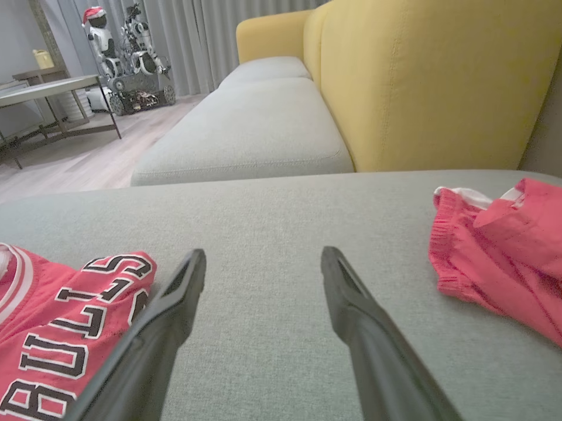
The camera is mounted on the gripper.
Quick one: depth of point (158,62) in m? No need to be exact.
3.1 m.
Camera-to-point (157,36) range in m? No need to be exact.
3.3 m.
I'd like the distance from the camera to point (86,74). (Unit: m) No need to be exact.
3.5 m.
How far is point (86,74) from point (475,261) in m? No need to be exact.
4.5 m.
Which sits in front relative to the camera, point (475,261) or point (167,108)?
Point (475,261).
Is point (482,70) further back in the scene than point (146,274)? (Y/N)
Y.
